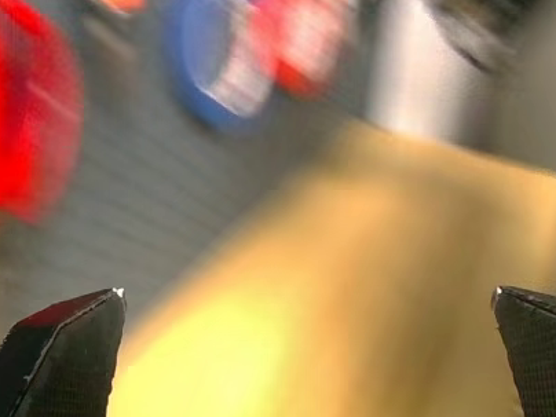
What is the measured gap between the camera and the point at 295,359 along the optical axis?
1.365 ft

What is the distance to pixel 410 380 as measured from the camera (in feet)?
1.33

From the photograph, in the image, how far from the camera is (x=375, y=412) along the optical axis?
380 mm

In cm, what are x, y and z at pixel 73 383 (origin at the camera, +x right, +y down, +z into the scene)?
(-2.9, 2.5, 7.4)

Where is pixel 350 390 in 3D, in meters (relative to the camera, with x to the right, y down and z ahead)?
(0.053, 0.135, 0.395)

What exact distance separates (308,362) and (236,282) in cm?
10.3

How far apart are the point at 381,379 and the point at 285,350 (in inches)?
3.04

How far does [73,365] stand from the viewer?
0.248 feet

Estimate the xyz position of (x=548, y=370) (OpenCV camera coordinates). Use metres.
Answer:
(0.043, 0.026, 0.086)

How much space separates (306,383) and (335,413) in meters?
0.03

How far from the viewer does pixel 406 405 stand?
38.6cm

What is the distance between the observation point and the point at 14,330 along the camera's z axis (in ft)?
0.24

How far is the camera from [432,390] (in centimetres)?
39.9

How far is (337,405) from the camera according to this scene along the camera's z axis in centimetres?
38.3

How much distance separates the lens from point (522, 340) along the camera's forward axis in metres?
0.10

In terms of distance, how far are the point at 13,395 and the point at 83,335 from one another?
0.065 ft
